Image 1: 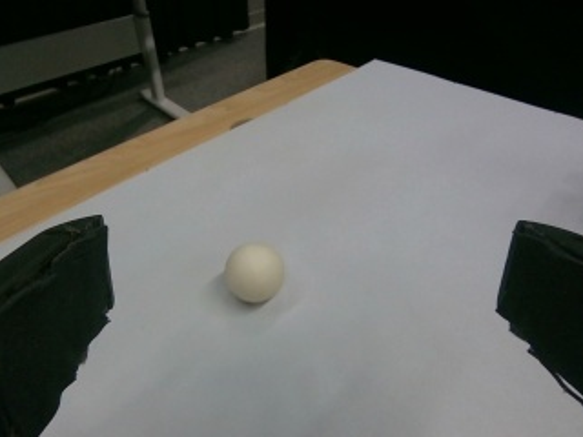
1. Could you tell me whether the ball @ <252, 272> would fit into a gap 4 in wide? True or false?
True
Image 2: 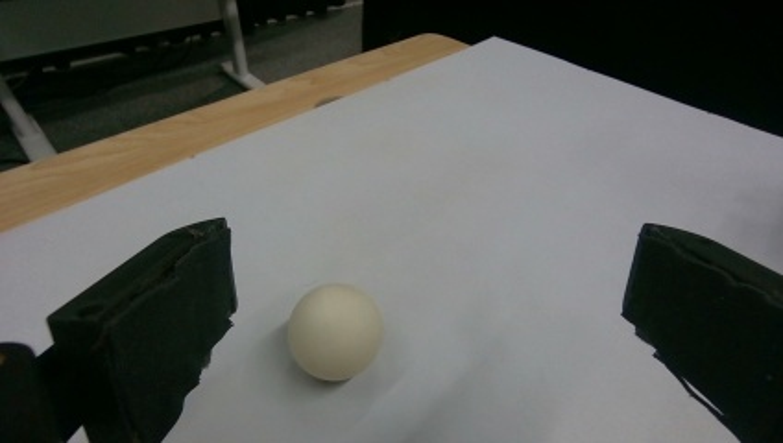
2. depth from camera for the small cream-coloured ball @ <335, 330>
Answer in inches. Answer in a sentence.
From the lens, the small cream-coloured ball @ <335, 330> is about 6.1 in away.
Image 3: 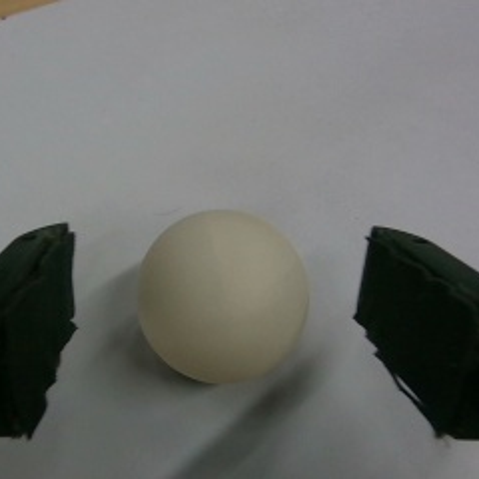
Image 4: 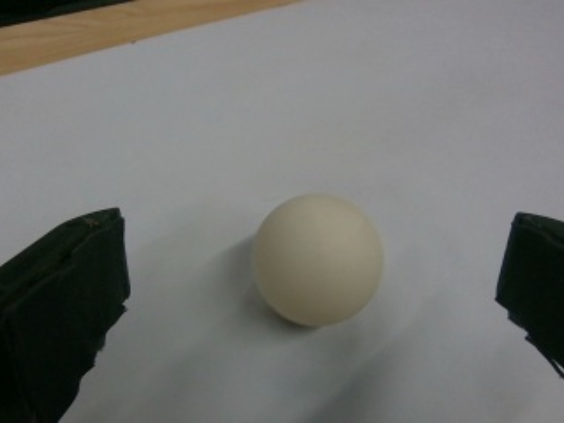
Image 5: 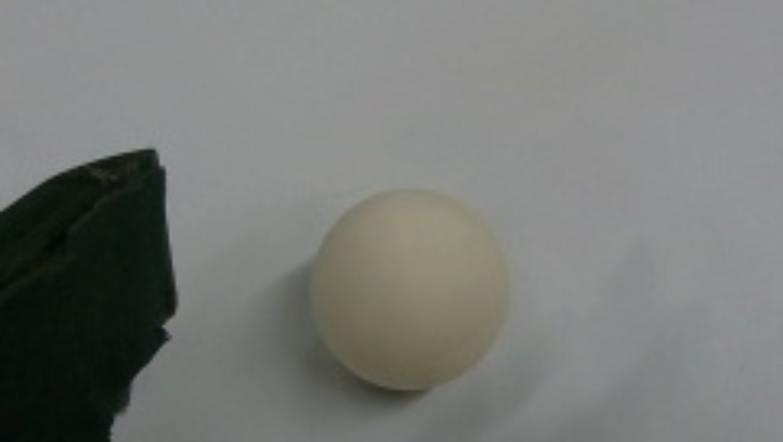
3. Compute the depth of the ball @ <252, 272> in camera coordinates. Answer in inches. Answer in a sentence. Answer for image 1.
The distance from the camera to the ball @ <252, 272> is 9.9 in.
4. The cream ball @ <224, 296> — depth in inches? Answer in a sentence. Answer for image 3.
Seen from the camera, the cream ball @ <224, 296> lies at a depth of 3.4 in.
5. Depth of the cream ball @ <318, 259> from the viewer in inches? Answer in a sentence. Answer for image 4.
The distance between the lens and the cream ball @ <318, 259> is 4.0 in.
